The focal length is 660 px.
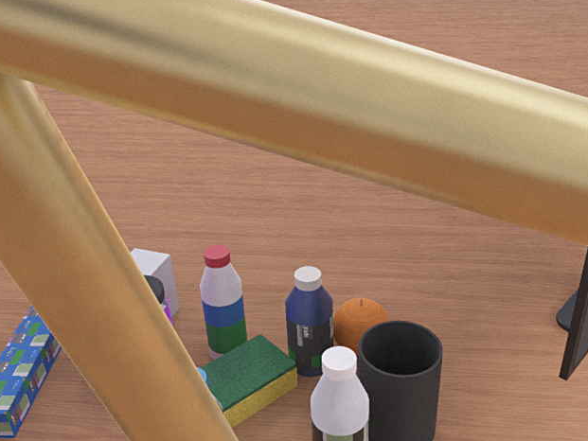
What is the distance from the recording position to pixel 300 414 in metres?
0.739

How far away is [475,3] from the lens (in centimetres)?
233.5

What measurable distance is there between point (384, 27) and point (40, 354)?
5.368 feet

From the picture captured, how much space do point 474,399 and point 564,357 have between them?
0.523 feet

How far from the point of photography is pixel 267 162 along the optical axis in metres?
1.300

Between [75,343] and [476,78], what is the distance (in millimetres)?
221

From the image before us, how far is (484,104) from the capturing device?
224mm

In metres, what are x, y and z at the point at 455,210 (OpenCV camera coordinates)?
(0.274, -0.017, 1.108)

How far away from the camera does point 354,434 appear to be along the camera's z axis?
0.587m

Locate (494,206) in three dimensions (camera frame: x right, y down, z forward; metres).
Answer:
(0.072, -0.005, 0.237)

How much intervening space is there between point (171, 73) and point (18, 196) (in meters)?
0.098

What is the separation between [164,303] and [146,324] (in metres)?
0.389

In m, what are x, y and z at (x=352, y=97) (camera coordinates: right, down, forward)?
(0.020, -0.042, 0.222)

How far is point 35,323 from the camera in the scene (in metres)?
0.840

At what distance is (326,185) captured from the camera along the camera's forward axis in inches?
47.42

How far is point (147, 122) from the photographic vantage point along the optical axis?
4.935 ft

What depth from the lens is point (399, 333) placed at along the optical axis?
70.0cm
